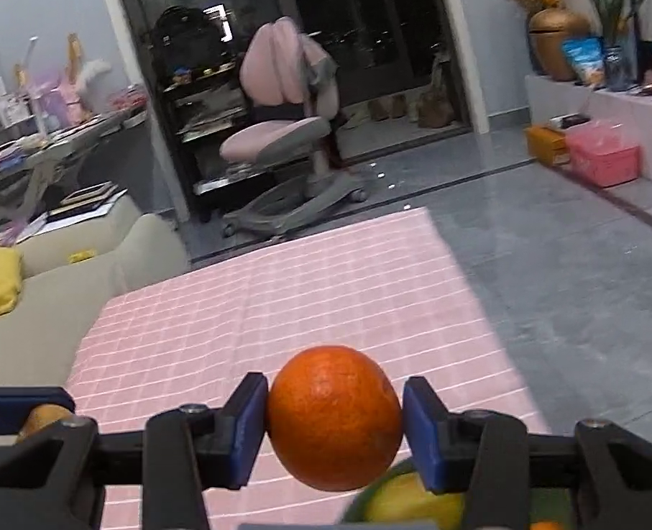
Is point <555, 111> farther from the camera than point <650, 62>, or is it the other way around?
Point <555, 111>
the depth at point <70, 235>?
1.5 m
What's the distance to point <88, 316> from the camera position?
1.1 m
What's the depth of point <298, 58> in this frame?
2.2 m
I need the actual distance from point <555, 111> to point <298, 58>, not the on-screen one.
1.3 m
